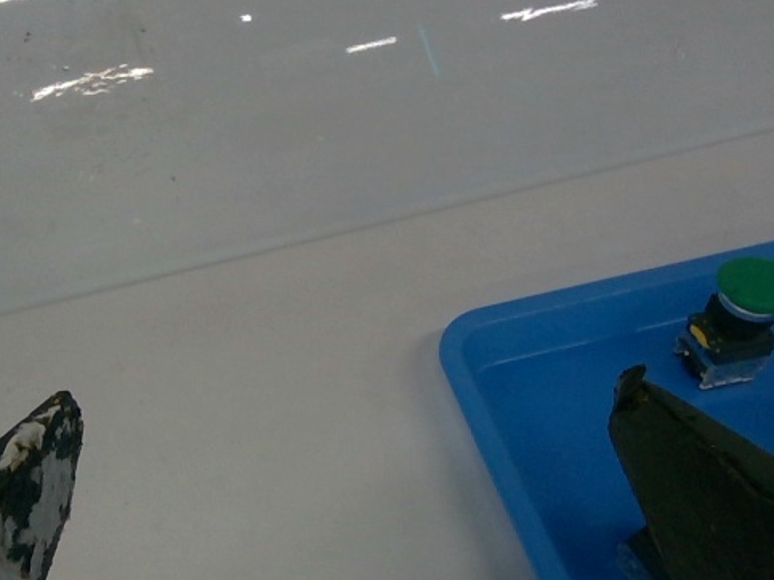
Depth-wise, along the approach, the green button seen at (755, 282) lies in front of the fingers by 0.201 meters.
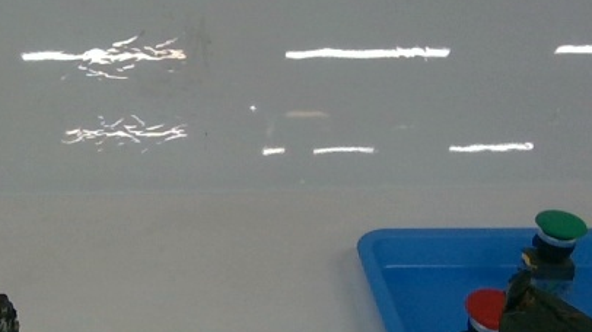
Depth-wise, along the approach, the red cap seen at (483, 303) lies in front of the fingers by 0.224 meters.
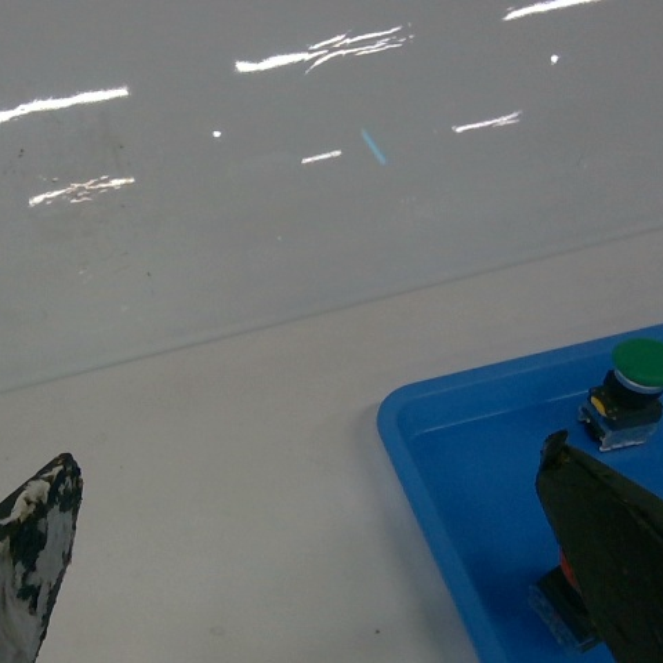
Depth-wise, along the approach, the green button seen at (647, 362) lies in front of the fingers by 0.203 meters.
